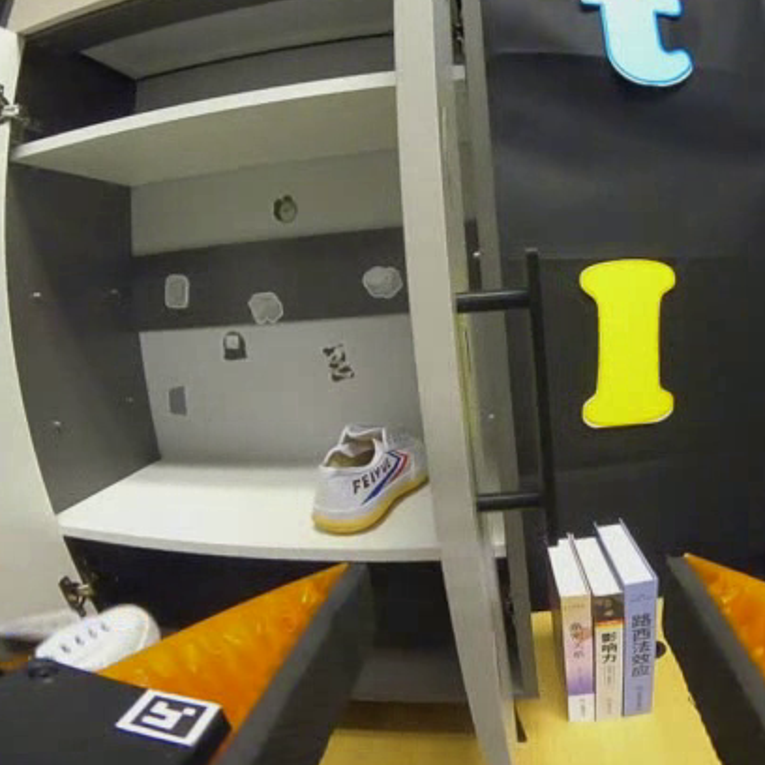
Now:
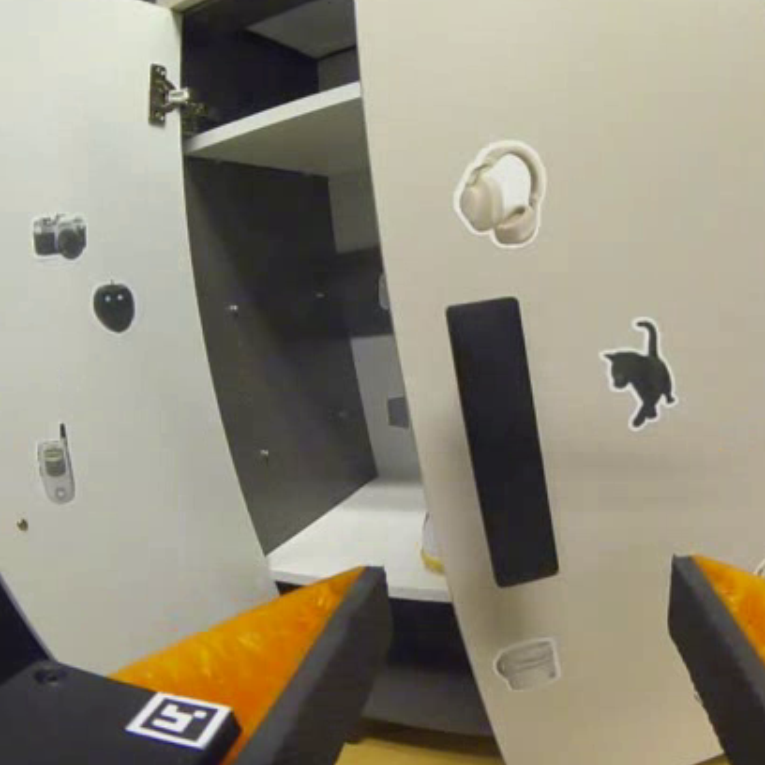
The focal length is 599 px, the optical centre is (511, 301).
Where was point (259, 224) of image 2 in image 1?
[69, 224]
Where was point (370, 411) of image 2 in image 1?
[154, 398]
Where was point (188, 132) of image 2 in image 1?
[15, 142]
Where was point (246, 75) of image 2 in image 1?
[73, 93]
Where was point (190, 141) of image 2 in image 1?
[15, 150]
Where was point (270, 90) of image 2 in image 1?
[88, 107]
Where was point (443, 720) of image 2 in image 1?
hidden
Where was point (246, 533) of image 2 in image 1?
[39, 493]
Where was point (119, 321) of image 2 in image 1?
out of view
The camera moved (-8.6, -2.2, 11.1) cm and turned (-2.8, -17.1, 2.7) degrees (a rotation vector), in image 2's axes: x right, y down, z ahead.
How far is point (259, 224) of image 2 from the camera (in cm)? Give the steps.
Match in image 1: (69, 224)
Lens distortion: too large to triangulate
Depth by eye ≈ 57.0 cm
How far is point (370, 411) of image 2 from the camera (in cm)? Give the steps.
Match in image 1: (154, 398)
Lens distortion: too large to triangulate
Depth by eye ≈ 75.0 cm
